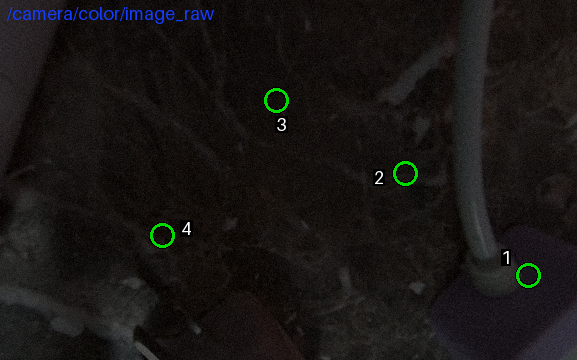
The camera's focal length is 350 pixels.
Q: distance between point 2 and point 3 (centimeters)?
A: 4.7 cm
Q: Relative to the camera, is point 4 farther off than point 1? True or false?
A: False
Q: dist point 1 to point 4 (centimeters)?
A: 11.2 cm
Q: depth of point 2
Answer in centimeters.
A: 11.1 cm
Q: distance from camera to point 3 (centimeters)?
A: 9.3 cm
